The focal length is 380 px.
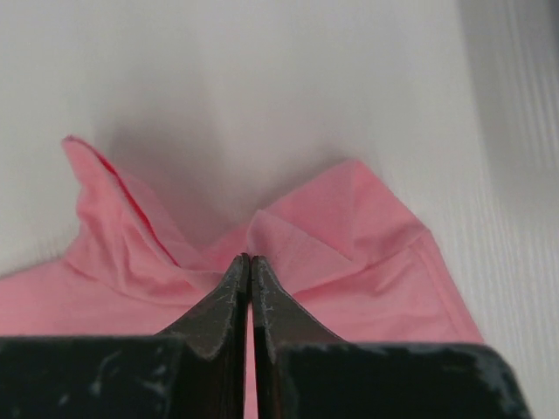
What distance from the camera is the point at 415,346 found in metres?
0.04

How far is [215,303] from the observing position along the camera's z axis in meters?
0.10

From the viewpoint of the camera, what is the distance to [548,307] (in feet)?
0.73

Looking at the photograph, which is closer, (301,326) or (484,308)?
(301,326)

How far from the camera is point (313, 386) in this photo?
0.105 ft

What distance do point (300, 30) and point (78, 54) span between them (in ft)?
0.43

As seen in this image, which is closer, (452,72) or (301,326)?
(301,326)

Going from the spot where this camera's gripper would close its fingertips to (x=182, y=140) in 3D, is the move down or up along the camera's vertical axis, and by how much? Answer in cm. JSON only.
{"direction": "up", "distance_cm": 6.2}

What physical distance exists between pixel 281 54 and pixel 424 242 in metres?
0.14

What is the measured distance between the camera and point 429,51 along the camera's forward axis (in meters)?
0.22

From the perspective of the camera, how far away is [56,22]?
216mm

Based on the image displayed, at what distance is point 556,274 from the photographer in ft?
0.73

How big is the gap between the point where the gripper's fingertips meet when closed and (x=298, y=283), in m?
0.06

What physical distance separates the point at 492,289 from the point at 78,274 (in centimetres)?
24.3

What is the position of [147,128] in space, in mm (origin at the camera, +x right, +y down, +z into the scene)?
(-78, -47, 218)

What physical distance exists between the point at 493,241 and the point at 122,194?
0.693ft

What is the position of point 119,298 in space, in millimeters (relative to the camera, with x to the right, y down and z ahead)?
(-95, 53, 218)

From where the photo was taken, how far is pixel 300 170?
0.22m

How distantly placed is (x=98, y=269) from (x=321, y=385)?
0.694 feet

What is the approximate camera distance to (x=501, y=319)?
22.4cm

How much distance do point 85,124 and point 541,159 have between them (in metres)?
0.27

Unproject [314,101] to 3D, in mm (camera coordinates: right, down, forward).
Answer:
(20, -62, 219)

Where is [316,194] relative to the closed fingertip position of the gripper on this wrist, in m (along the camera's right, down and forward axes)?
(0.032, -0.030, 0.064)

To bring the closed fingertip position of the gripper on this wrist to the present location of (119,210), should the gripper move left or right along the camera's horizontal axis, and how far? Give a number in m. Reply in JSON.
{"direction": "left", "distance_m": 0.077}

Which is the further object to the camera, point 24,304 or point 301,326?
point 24,304
